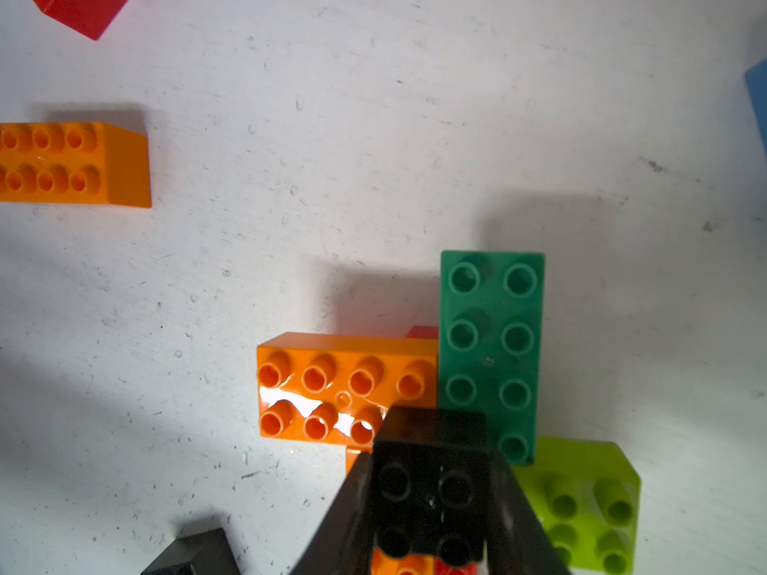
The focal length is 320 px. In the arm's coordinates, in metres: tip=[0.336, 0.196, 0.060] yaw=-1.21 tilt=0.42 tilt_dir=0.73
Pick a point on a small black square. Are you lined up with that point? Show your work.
Small black square: pixel (431, 501)
Where the gripper would land: (431, 468)
Offset right in the image ≈ 0.002 m
Offset up in the image ≈ -0.002 m
Image right, in the arm's axes = (cos(yaw), sin(yaw)) = (cos(-1.21), sin(-1.21)) = (0.353, -0.936)
Image up, in the arm's axes = (-sin(yaw), cos(yaw)) = (0.936, 0.353)
Move = offset right · image right + offset up · image up = 0.002 · (0.353, -0.936) + (-0.002) · (0.936, 0.353) = (-0.001, -0.003) m
Target = tip + move = (0.336, 0.196) + (-0.001, -0.003) = (0.335, 0.193) m
Distance to move = √((-0.001)² + (-0.003)²) = 0.003 m
Lined up (within 0.02 m)? 0.003 < 0.02, so yes
